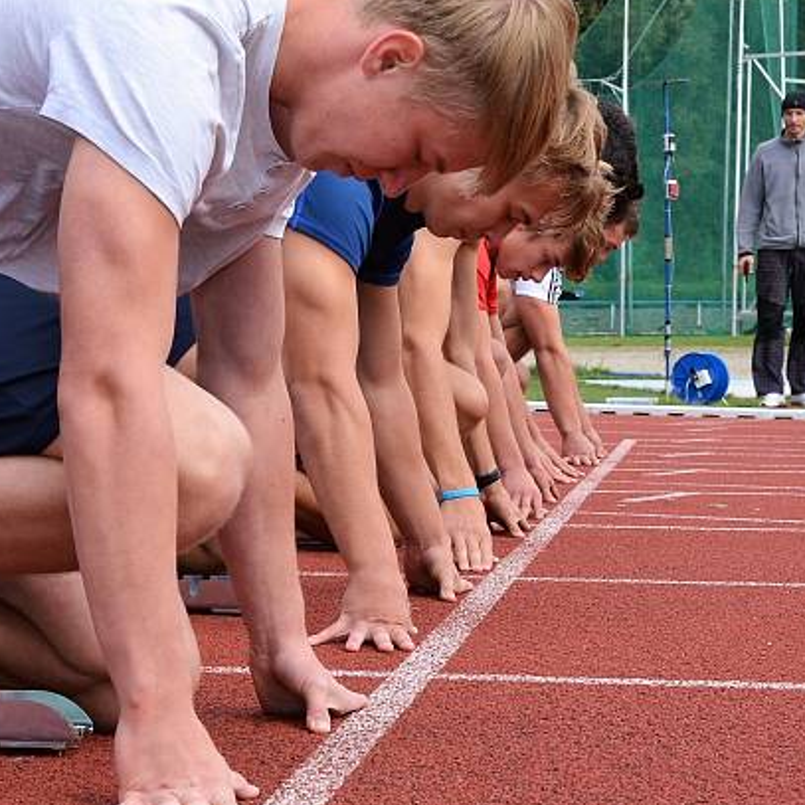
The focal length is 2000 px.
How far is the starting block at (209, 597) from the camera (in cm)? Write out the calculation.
Opposite edges: (181, 594), (235, 594)
True size ≈ 12.4 cm
Size in the image = 235 - 181 = 54 px
Depth = focal length × true size / size in the image = 2000 × 12.4 / 54 = 459.3 cm
